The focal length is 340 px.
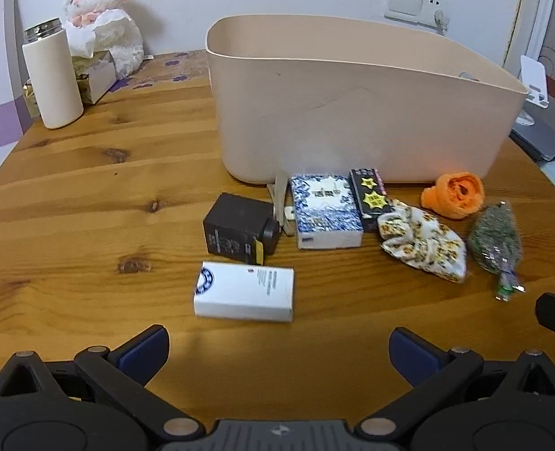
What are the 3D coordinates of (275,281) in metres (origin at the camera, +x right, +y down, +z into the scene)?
(-0.001, 0.034, 0.205)

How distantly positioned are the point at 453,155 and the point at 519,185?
0.14m

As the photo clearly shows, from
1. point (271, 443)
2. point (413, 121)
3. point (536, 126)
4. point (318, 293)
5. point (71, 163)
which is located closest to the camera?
point (271, 443)

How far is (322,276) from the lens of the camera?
0.23 meters

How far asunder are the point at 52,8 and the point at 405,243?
77.3cm

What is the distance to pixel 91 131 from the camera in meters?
0.38

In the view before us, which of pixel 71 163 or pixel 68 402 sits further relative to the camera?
pixel 71 163

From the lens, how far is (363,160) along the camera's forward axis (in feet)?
0.88

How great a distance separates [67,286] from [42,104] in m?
0.31

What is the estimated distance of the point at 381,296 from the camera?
0.708 feet

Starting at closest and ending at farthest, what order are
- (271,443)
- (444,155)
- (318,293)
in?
1. (271,443)
2. (318,293)
3. (444,155)

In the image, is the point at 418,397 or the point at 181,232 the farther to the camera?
the point at 181,232

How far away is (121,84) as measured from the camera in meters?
0.49

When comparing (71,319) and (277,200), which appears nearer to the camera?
(71,319)

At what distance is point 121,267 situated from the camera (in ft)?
0.75

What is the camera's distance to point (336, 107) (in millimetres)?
228

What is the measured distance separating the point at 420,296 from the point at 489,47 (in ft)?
2.77

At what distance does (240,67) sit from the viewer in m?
0.20

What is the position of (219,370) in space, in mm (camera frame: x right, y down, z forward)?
(-33, 82, 177)

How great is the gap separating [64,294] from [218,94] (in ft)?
0.61

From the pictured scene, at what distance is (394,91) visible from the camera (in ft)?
0.73

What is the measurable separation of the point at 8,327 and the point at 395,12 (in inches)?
33.03

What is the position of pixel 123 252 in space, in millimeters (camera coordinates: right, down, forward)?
(-118, 19, 237)
